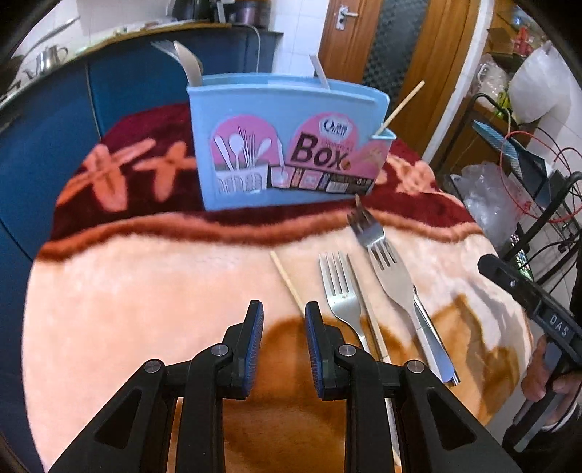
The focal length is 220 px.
So how far away from us is the chopstick at pixel 287,284 in this picture?
(a) 158 millimetres
(b) 237 millimetres
(c) 106 millimetres
Answer: a
Give me the range from the camera to the small fork at pixel 340,287.
(a) 301 millimetres
(b) 163 millimetres
Answer: b
Calculate the distance from the small fork at pixel 340,287 to the larger fork at pixel 393,277.
(a) 73 millimetres
(b) 116 millimetres
(c) 46 millimetres
(d) 29 millimetres
Answer: c
what is distance of the light blue utensil box at pixel 287,142 to the camera
(a) 34 millimetres
(b) 158 millimetres
(c) 56 millimetres
(d) 94 millimetres
Answer: b
Can you see whether the larger fork at pixel 393,277 or the spot at 350,61 is farther from the camera?
(a) the spot at 350,61
(b) the larger fork at pixel 393,277
Answer: a
Which of the spot at 264,404 and the spot at 135,150 is at the front, depth-wise?
(a) the spot at 135,150
(b) the spot at 264,404
Answer: b
How far into the scene is the spot at 392,175, counting from the camera?
(a) 85 millimetres
(b) 195 millimetres
(c) 295 millimetres
(d) 129 millimetres
Answer: c
Which object, the spot at 400,294 or the spot at 156,97, has more distance to the camera?
(a) the spot at 400,294
(b) the spot at 156,97
Answer: b
